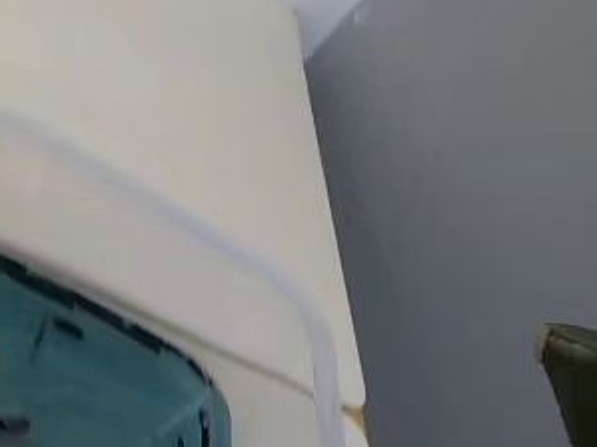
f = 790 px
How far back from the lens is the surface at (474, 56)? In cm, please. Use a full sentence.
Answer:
The camera sees the surface at (474, 56) at a depth of 56.7 centimetres.
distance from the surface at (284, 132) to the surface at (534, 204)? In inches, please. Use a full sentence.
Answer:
The distance from the surface at (284, 132) to the surface at (534, 204) is 7.1 inches.
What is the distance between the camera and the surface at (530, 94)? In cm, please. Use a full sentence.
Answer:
From where the picture was taken, the surface at (530, 94) is about 50.4 centimetres away.
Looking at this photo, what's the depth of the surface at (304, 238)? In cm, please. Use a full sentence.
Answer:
In camera coordinates, the surface at (304, 238) has a depth of 47.6 centimetres.
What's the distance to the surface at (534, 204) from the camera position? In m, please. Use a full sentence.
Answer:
The surface at (534, 204) sits 0.461 metres from the camera.
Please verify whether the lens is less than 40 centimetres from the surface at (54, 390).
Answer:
Yes
